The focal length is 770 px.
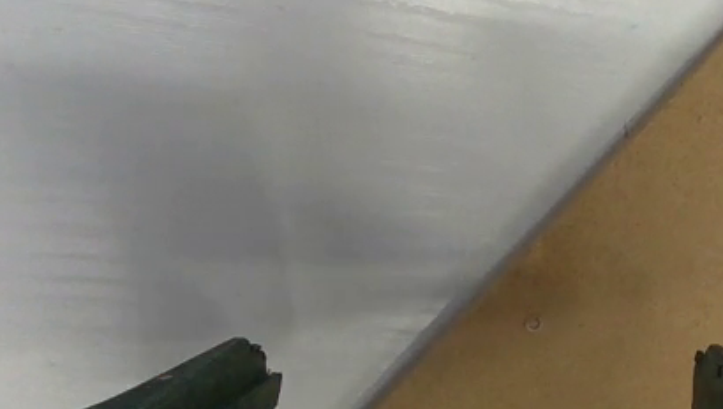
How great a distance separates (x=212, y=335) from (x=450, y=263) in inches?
2.04

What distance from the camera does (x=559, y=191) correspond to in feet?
0.516

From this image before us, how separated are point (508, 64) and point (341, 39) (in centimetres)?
3.2

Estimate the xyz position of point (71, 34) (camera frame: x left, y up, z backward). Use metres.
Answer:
(0.049, 0.029, -0.145)

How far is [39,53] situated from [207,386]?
0.218 feet

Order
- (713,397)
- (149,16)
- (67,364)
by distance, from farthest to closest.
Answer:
(67,364) → (149,16) → (713,397)

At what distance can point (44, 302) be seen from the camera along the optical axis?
16.1cm

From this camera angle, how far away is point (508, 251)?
0.161m

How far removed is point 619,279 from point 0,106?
125 mm

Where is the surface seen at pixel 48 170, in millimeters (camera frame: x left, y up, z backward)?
(56, 6, -152)

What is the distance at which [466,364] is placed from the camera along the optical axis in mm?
170

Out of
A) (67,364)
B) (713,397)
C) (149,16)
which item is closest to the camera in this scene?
(713,397)

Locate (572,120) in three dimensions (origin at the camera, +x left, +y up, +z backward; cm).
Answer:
(-4.3, 1.7, -15.2)

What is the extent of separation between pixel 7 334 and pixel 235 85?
68 mm

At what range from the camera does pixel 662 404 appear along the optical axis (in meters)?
0.177

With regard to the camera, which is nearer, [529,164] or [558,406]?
[529,164]

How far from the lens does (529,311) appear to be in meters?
0.166

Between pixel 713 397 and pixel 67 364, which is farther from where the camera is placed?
pixel 67 364

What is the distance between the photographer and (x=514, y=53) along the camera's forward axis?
0.148m

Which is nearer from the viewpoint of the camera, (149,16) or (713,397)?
(713,397)

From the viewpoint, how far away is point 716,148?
15.5cm

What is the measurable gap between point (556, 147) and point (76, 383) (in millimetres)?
110

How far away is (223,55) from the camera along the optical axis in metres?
0.147
